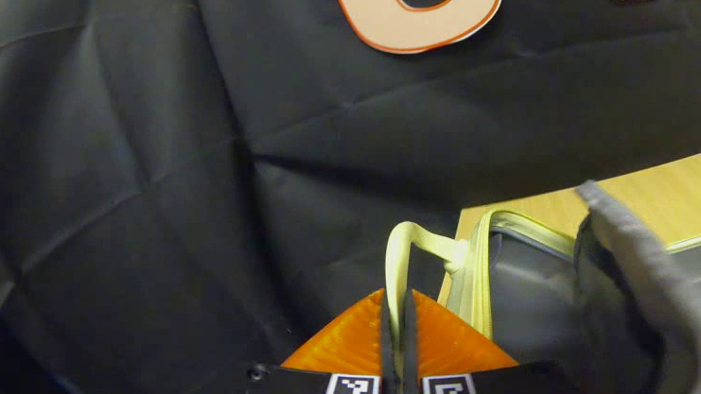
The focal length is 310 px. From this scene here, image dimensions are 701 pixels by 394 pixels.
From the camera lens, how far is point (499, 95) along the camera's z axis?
43.3 cm

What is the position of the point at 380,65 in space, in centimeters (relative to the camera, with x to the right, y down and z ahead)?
(4.7, -25.7, 47.0)

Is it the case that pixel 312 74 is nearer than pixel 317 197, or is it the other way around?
pixel 312 74

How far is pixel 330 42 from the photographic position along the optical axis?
469 mm

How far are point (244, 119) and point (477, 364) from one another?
0.687 metres

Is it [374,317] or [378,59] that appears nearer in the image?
[374,317]

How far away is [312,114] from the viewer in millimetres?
580

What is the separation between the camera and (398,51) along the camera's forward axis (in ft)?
1.448

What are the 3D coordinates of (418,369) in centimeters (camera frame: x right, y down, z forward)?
(1.9, 6.6, 8.3)

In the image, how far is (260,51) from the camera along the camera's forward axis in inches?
20.55

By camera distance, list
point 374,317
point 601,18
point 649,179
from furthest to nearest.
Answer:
point 649,179 > point 601,18 > point 374,317

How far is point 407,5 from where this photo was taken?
382 mm

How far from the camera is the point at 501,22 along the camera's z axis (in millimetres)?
347

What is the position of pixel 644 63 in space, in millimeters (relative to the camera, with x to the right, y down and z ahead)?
(499, -242, 271)

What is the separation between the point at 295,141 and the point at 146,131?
322 mm

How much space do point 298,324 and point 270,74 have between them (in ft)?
1.962

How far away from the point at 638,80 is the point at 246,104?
80.4 cm

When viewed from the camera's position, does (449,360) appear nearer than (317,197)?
Yes

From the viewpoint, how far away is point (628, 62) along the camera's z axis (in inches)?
11.34

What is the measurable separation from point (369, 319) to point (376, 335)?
0.53 inches

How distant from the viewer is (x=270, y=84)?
0.566 metres

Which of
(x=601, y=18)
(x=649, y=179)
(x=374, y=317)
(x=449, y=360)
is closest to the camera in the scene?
(x=449, y=360)

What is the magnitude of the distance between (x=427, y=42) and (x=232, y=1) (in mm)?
422
